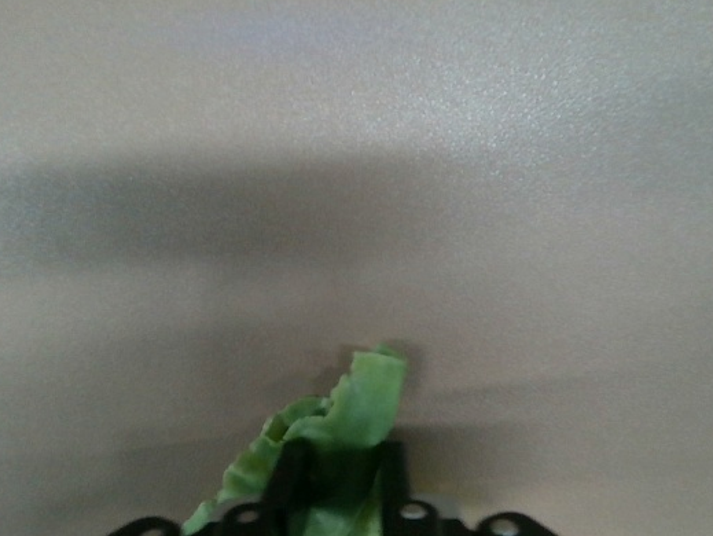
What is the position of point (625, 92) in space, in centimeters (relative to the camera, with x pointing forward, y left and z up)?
(13.5, -7.0, 4.6)

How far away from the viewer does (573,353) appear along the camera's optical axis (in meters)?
0.150

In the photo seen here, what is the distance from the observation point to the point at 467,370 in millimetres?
152

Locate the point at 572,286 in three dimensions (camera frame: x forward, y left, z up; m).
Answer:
(0.146, -0.060, -0.005)

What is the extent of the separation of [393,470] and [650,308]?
0.280 feet

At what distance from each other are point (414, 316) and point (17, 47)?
12.3 centimetres

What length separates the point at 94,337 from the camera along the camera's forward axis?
0.152m

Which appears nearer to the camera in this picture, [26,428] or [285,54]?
[285,54]

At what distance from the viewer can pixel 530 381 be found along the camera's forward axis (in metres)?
0.152

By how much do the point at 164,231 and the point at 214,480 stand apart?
78 mm

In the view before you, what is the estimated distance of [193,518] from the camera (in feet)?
0.477

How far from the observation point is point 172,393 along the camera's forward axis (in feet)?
0.510

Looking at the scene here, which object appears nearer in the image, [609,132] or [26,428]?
[609,132]

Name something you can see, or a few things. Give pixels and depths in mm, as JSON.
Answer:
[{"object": "leaf", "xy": [337, 466], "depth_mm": 144}]

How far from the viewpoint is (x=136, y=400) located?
156 mm

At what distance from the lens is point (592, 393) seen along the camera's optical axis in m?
0.152

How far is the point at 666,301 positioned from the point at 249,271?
11.8cm
